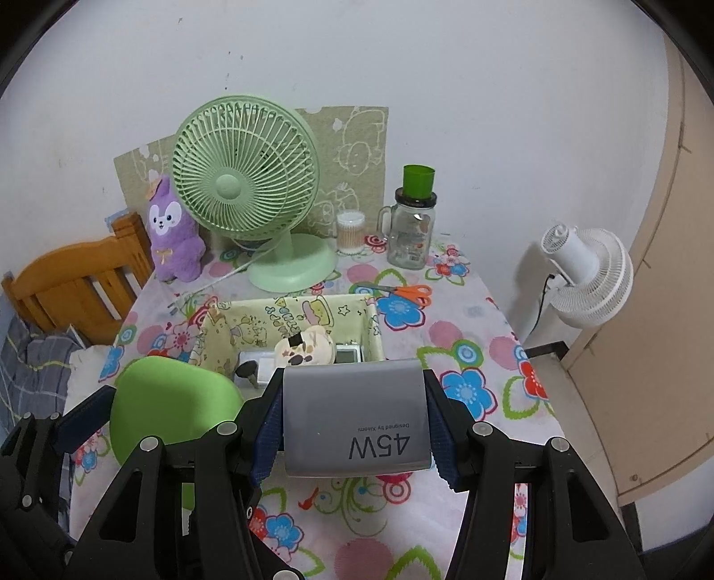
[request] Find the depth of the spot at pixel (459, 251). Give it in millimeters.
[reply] It's 551 mm away.
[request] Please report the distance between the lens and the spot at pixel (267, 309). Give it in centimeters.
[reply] Depth: 30.6 cm.
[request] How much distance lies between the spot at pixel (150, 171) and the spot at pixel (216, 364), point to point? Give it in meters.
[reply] About 0.461 m, straight-line.
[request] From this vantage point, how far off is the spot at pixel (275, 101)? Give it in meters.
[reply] That's 0.232 m.
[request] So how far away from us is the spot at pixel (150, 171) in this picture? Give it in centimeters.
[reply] It's about 40.9 cm away.
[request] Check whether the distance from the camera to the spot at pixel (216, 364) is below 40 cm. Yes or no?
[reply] yes
